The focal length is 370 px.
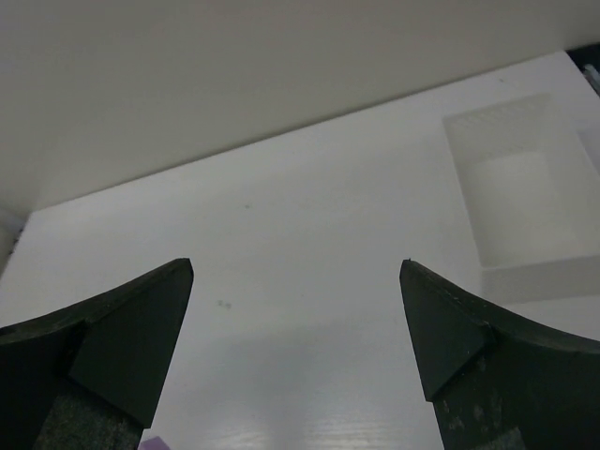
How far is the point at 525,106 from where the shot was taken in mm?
421

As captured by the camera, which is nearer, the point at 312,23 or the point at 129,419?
the point at 129,419

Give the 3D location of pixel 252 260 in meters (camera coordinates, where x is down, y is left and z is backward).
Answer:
(0.056, 0.083, -0.549)

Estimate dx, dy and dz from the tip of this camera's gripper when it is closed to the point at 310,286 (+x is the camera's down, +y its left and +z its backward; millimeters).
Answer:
(66, -9, -343)

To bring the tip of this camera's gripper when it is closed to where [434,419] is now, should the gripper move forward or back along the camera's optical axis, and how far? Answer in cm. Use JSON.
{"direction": "back", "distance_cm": 4.0}

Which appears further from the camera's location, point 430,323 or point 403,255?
point 403,255

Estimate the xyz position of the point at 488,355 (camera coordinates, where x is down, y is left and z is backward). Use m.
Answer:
(0.028, -0.038, -0.077)

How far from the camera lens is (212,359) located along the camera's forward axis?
0.488 metres

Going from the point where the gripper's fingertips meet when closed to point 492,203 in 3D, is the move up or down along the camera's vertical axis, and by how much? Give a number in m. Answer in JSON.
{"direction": "up", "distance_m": 0.042}

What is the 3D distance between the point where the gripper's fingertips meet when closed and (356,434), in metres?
0.316

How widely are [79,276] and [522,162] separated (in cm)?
74.8

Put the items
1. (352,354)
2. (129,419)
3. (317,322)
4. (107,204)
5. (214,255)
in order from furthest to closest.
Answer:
(107,204) > (214,255) > (317,322) > (352,354) > (129,419)

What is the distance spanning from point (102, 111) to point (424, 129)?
1.744 feet

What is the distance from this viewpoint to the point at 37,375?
0.067 meters

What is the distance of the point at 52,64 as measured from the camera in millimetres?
542

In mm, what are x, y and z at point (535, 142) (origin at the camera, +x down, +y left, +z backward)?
(-102, -290, -464)

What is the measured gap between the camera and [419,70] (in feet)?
1.903

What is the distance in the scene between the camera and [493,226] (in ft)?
1.466

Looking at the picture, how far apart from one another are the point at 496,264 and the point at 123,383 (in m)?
0.420

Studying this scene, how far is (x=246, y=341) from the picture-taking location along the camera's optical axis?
484 millimetres

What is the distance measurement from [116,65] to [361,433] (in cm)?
59.6

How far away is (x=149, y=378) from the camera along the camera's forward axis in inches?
4.43

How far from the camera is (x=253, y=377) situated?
0.456 meters

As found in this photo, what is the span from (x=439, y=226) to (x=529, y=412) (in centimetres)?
43.0

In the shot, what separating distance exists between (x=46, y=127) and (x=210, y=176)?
29.6cm

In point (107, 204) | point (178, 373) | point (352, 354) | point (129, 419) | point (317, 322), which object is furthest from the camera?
point (107, 204)

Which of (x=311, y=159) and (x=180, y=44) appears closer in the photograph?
(x=180, y=44)
